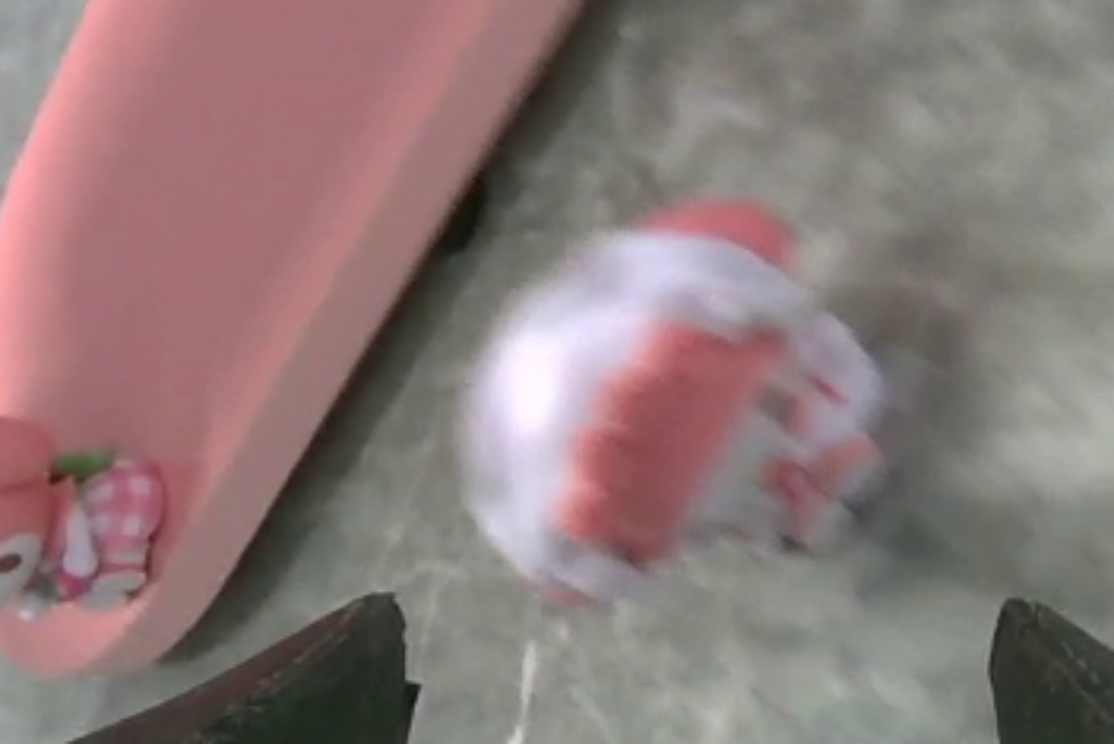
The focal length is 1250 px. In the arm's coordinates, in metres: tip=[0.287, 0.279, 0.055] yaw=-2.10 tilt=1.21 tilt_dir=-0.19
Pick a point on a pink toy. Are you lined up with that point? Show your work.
Pink toy: pixel (666, 397)
Going straight down, the gripper lands at: (911, 651)
Gap right in the image ≈ 0.000 m
Gap up in the image ≈ 0.028 m
Image right, in the arm's axes = (cos(yaw), sin(yaw)) = (cos(-2.10), sin(-2.10)) = (-0.505, -0.863)
Image up, in the arm's axes = (-sin(yaw), cos(yaw)) = (0.863, -0.505)
Move = gap right · image right + gap up · image up = 0.000 · (-0.505, -0.863) + 0.028 · (0.863, -0.505) = (0.024, -0.014) m
Target = tip + move = (0.287, 0.279) + (0.024, -0.014) = (0.311, 0.265) m
Length of the move = √(0.024² + (-0.014)²) = 0.028 m
Lined up (within 0.02 m)? 0.028 ≥ 0.02, so no
